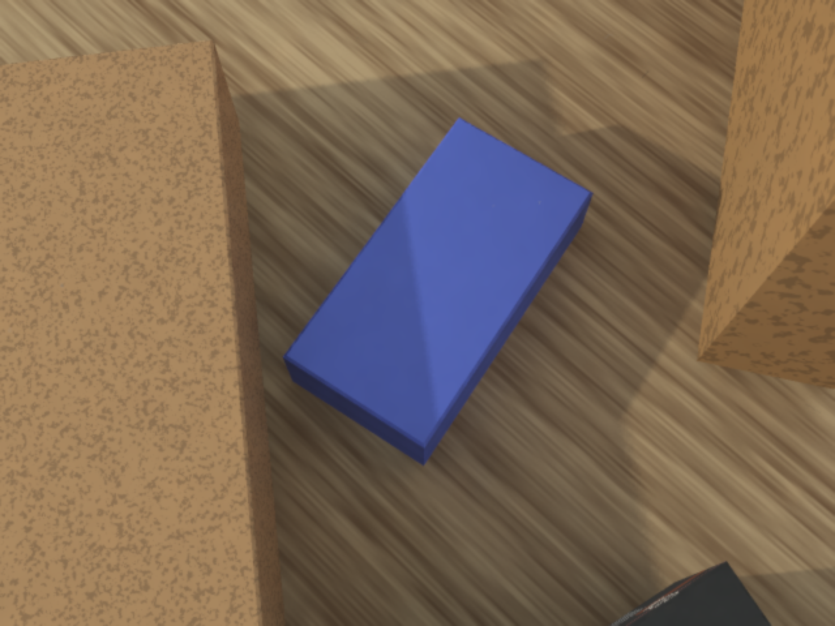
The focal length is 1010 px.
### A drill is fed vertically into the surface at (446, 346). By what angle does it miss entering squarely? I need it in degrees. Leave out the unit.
0

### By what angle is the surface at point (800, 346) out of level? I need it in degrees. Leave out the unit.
90

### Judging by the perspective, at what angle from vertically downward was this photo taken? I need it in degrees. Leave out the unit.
20

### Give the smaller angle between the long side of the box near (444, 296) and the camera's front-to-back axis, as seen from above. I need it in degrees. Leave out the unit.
33

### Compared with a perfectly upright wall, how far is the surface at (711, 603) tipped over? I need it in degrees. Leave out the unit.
90

